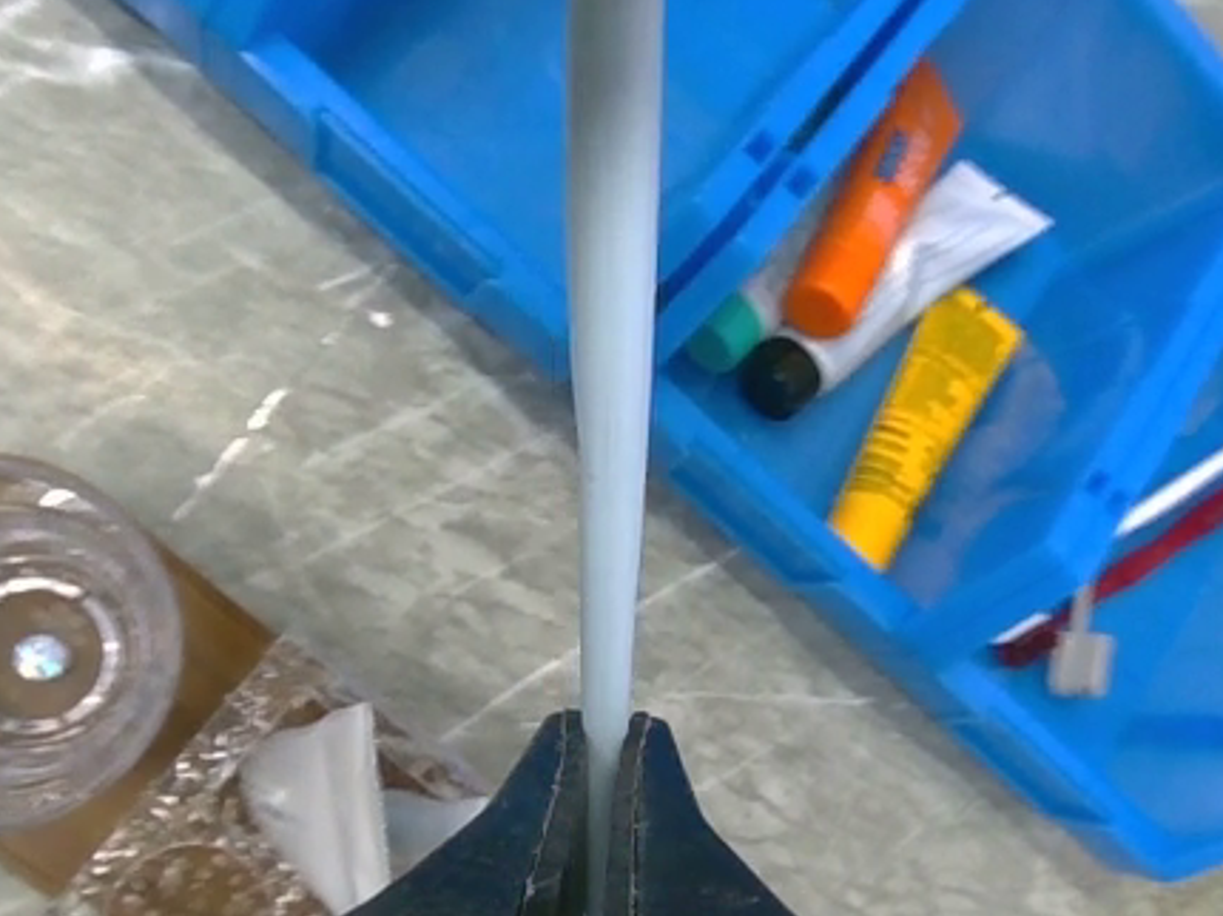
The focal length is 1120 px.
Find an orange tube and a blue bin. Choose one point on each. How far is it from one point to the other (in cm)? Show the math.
Orange tube: pixel (897, 160), depth ≈ 43.3 cm
Blue bin: pixel (1207, 302), depth ≈ 39.8 cm
Offset across the image ≈ 12.2 cm
Depth offset = 43.3 - 39.8 = 3.5 cm
Total distance = √(offset across the image² + depth offset²) = √(12.2² + 3.5²) = 12.7 cm
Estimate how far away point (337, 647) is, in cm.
38.8
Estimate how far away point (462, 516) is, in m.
0.41
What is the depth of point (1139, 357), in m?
0.40
